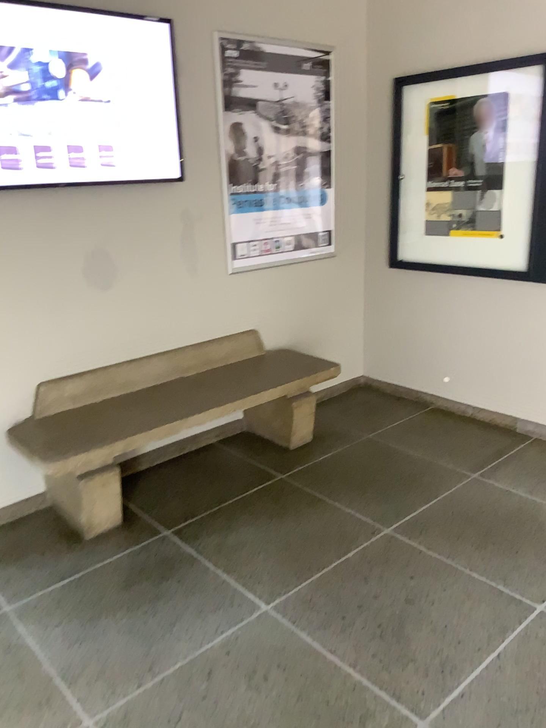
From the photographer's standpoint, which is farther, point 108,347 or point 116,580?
point 108,347

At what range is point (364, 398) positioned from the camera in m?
4.11

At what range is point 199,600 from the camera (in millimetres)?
2232

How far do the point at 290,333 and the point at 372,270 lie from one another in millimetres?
770

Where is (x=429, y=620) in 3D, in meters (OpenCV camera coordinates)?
(0.54, 0.91, 2.08)

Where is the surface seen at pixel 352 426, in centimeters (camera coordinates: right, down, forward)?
(49, 43, 367)

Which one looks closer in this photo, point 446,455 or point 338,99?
point 446,455

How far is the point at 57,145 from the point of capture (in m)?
2.64

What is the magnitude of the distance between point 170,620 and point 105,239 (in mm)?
1747

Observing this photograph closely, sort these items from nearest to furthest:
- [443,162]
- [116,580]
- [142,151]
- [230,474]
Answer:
[116,580] < [142,151] < [230,474] < [443,162]

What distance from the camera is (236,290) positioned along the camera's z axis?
3.53 m

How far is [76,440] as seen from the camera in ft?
8.44

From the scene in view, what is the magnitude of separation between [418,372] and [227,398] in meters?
1.59

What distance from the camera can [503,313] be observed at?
11.5ft

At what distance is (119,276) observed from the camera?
3.02m

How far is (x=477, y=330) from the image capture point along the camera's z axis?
3633mm

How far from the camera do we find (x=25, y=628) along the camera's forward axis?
2121 millimetres

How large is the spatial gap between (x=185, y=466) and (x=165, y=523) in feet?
1.72

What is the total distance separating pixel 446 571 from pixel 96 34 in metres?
2.66

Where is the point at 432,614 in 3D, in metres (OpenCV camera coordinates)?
(0.56, 0.90, 2.11)

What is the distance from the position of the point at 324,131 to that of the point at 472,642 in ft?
9.53

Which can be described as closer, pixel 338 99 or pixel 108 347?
pixel 108 347

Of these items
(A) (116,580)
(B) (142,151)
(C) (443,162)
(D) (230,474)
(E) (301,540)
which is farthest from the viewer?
(C) (443,162)
